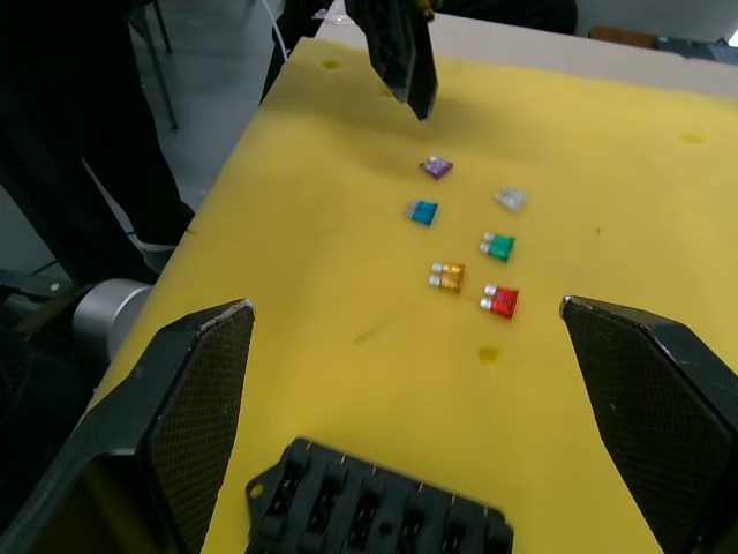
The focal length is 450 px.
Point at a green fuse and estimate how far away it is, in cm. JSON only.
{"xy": [498, 247], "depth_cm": 28.7}
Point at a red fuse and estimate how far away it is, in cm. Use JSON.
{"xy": [498, 300], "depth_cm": 26.0}
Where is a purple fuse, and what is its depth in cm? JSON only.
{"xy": [436, 166], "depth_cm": 32.8}
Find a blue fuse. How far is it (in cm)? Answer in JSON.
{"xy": [421, 210], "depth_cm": 30.1}
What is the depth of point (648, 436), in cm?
7.2
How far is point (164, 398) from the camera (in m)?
0.061
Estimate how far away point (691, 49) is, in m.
0.975
